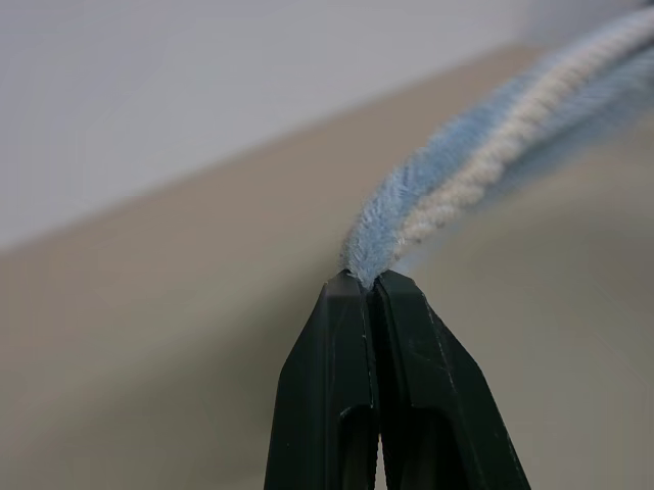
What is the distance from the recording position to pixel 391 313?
74 mm

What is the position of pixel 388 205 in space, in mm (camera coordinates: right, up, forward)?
(15, 10, 95)

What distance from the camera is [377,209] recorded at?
94mm

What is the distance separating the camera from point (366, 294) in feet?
0.282

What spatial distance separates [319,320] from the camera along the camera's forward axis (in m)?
0.074

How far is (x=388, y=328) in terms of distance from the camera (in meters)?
0.072

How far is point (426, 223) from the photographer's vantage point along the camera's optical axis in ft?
0.322

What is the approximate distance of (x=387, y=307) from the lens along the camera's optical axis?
0.249 feet

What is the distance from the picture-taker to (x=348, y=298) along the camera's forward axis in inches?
3.07

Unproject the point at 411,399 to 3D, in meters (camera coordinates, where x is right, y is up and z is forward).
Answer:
(0.012, -0.022, 0.059)

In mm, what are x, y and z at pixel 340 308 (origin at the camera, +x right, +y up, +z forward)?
(3, -11, 75)

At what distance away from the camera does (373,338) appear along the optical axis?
8.1 centimetres
